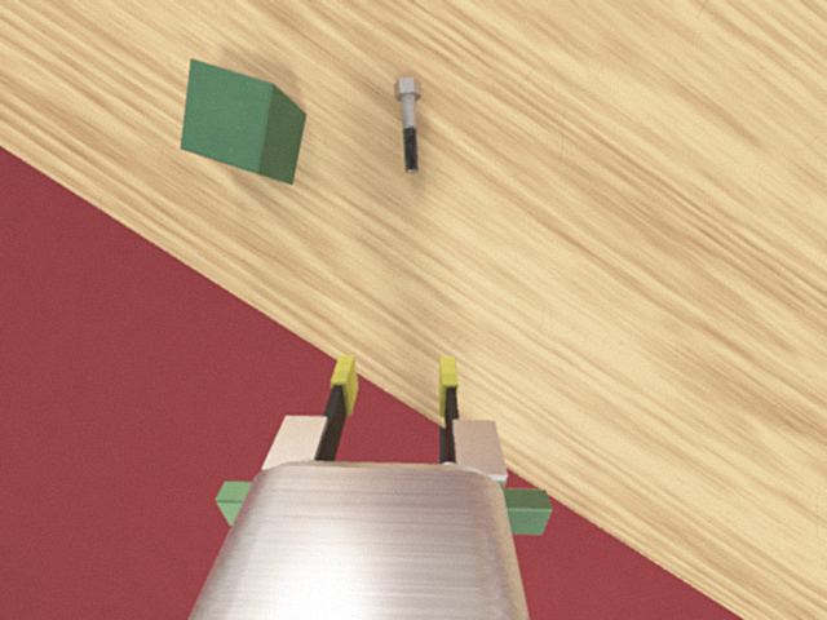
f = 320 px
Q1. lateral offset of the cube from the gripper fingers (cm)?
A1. Left by 11.4 centimeters

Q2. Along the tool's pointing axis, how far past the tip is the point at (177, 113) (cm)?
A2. 21.6 centimeters

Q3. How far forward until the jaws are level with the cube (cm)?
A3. 14.8 centimeters

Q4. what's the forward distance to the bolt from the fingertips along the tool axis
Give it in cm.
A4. 19.2 centimeters

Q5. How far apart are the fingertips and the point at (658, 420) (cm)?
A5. 30.0 centimeters

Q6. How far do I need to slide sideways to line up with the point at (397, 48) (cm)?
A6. Left by 1.2 centimeters

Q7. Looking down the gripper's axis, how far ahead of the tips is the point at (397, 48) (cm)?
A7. 22.0 centimeters

